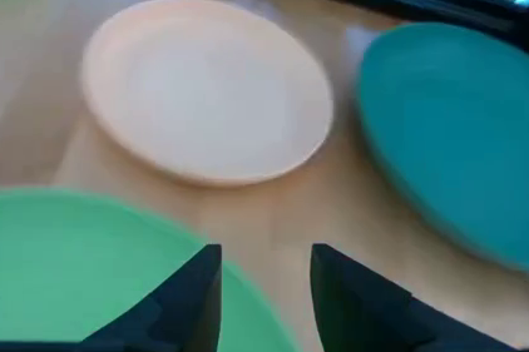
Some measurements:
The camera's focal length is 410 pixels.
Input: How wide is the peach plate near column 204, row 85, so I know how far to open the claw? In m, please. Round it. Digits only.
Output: 0.18
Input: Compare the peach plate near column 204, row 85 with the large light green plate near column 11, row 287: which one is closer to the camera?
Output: large light green plate
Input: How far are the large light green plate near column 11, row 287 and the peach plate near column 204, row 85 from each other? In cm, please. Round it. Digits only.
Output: 19
